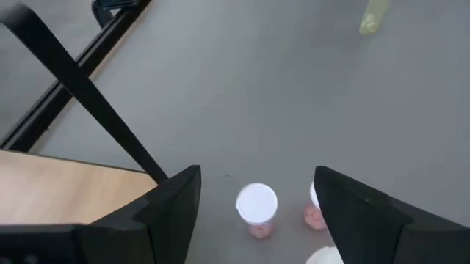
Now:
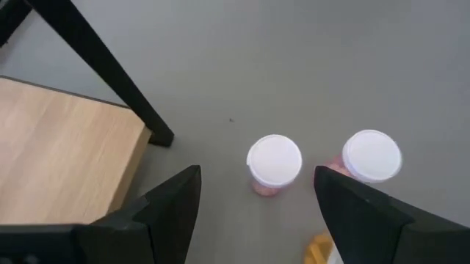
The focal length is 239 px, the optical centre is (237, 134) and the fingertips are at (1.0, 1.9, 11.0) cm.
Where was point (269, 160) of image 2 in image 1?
[252, 203]
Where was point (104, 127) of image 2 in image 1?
[127, 189]
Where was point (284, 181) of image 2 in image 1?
[266, 218]
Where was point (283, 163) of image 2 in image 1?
[263, 204]
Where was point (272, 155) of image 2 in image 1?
[254, 199]
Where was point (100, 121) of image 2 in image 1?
[124, 185]
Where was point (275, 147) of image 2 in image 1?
[256, 193]
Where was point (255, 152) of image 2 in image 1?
[241, 198]
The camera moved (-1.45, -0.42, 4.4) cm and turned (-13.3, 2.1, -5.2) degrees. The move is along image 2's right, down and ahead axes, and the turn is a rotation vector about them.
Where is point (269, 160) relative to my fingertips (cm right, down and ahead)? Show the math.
In image 1: (252, 203)
Lens distortion: small
Without the rotation = (252, 203) rotated by (13.3, -2.1, 5.2) degrees = (239, 146)
Parallax in x = 239 - 269 = -30 px
Pixels from centre = 239 - 237 = 2 px
Depth = (focal length * move right - pixels from centre * move ahead) / parallax = (239 * (-1.45) - 2 * 4.4) / (-30) = (-346.55 - 8.8) / (-30) = -355.35 / (-30) = 11.8 cm
Right of the camera = (x - centre x) * depth / focal length = (269 - 237) * 11.8 / 239 = 1.6 cm
Down from the camera = (y - centre y) * depth / focal length = (160 - 134) * 11.8 / 239 = 1.3 cm
From the fingertips = (right, down, depth) - fingertips = (1.6, 1.3, 11.8) - (1.0, 1.9, 11.0) = (0.6, -0.6, 0.8) cm
Between the fingers? maybe
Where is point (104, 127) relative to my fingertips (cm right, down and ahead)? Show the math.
In image 1: (127, 189)
Lens distortion: small
Without the rotation = (127, 189) rotated by (13.3, -2.1, 5.2) degrees = (117, 123)
Parallax in x = 117 - 104 = 13 px
Pixels from centre = 117 - 237 = -120 px
Depth = (focal length * move right - pixels from centre * move ahead) / parallax = (239 * (-1.45) - (-120) * 4.4) / 13 = (-346.55 - (-528)) / 13 = 181.45 / 13 = 14.0 cm
Right of the camera = (x - centre x) * depth / focal length = (104 - 237) * 14.0 / 239 = -7.8 cm
Down from the camera = (y - centre y) * depth / focal length = (127 - 134) * 14.0 / 239 = -0.4 cm
From the fingertips = (right, down, depth) - fingertips = (-7.8, -0.4, 14.0) - (1.0, 1.9, 11.0) = (-8.8, -2.3, 3.0) cm
Between the fingers? no
